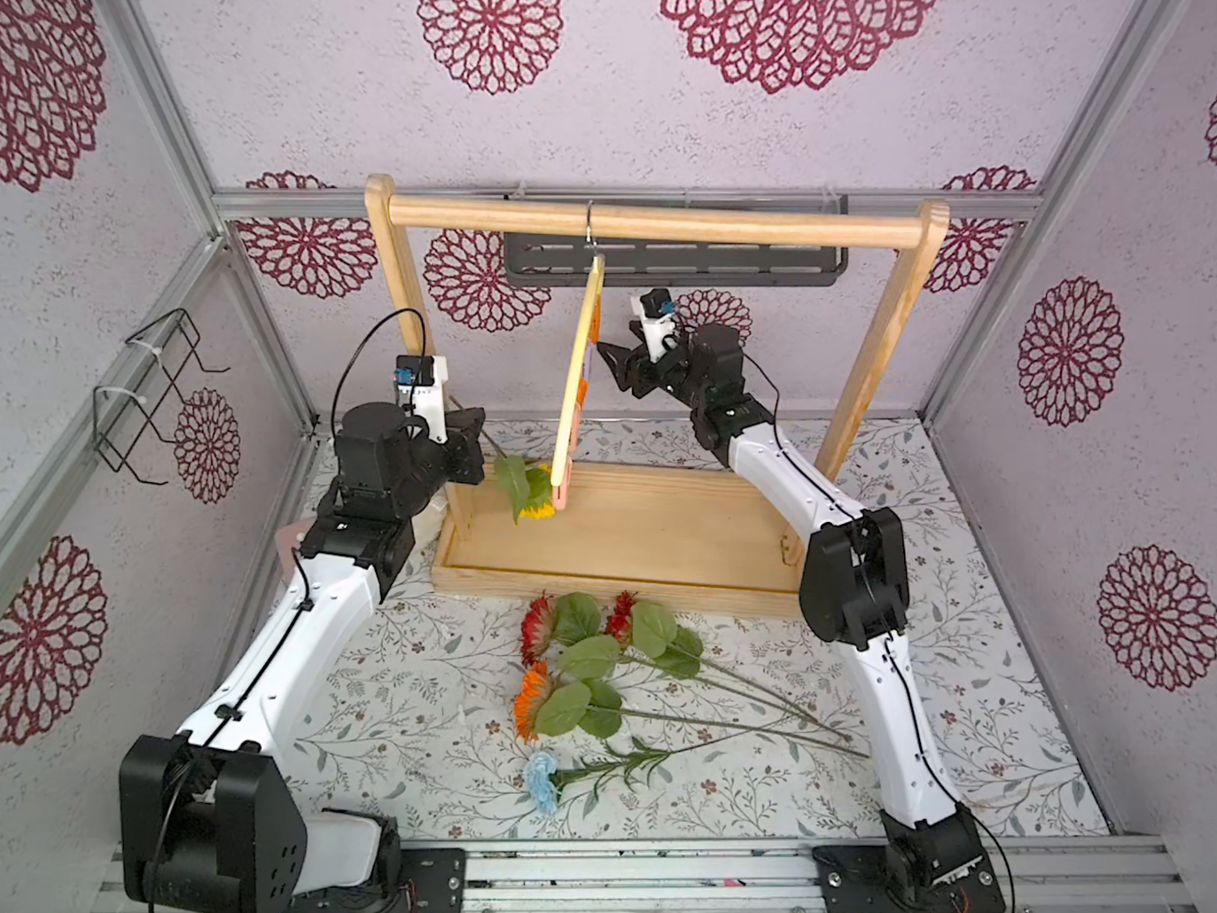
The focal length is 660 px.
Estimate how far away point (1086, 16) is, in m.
0.790
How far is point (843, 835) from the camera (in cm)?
79.7
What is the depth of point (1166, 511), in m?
0.781
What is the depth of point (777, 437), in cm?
77.1
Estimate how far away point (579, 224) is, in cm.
62.3
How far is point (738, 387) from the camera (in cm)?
82.8
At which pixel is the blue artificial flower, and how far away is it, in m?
(542, 778), 0.787 m
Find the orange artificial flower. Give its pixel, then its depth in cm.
(544, 706), 81.9 cm
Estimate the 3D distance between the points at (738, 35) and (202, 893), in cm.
98.5
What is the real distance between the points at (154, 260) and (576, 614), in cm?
72.7
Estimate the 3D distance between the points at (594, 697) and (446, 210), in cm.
60.7
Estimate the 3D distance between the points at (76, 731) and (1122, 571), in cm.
126.2
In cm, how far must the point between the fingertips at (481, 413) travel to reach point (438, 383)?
11.2
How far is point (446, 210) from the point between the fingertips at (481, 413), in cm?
24.2
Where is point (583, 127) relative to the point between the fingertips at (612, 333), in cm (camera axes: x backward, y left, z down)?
8.2, 4.1, -25.8
